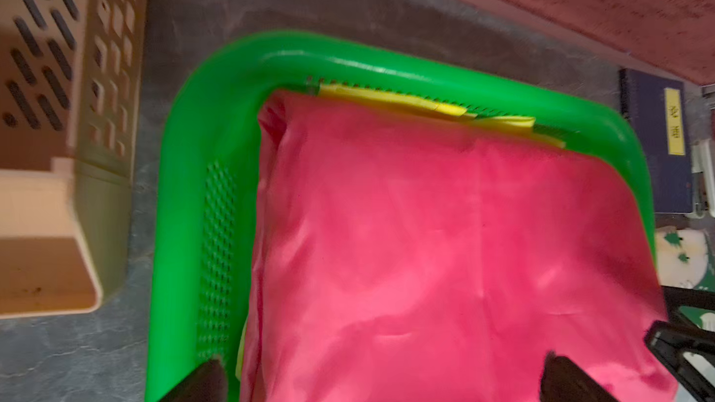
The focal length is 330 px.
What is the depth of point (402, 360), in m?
0.192
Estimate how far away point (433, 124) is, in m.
0.224
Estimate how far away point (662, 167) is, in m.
0.467
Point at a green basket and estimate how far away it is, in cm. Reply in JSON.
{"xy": [212, 131], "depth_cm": 16.6}
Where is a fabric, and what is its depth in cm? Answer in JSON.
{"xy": [451, 252], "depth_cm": 21.2}
